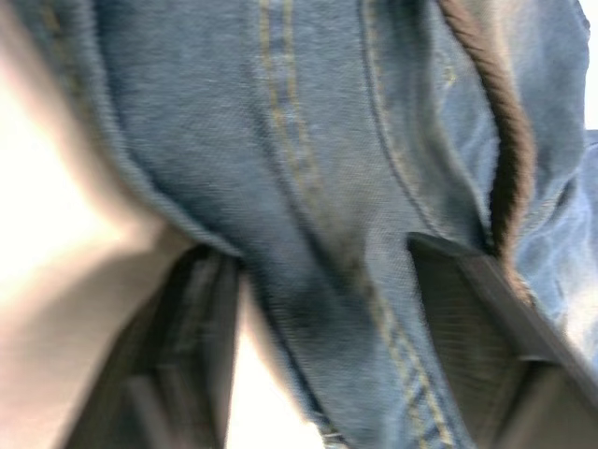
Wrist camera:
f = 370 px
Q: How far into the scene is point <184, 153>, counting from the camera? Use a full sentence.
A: Looking through the camera, point <184, 153> is about 7.5 centimetres away.
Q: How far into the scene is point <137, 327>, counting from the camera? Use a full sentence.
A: Looking through the camera, point <137, 327> is about 6.2 centimetres away.
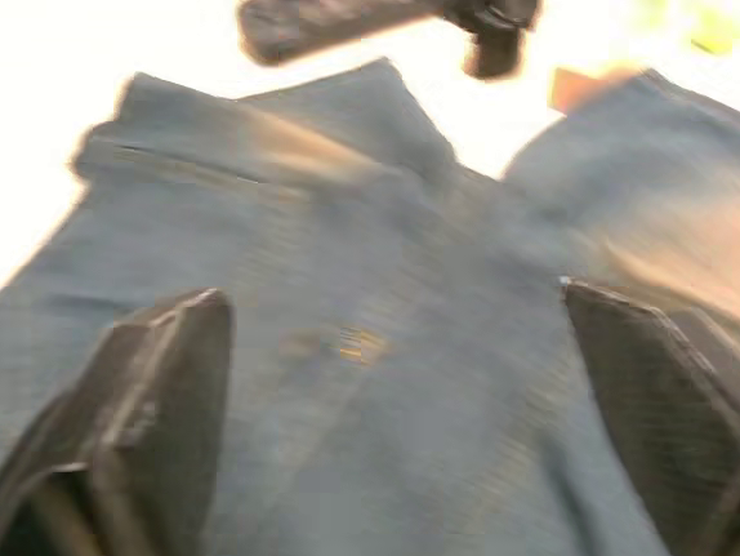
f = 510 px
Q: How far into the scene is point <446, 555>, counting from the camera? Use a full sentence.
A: Looking through the camera, point <446, 555> is about 18.0 centimetres away.
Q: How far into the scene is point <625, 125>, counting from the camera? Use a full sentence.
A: Looking through the camera, point <625, 125> is about 31.6 centimetres away.
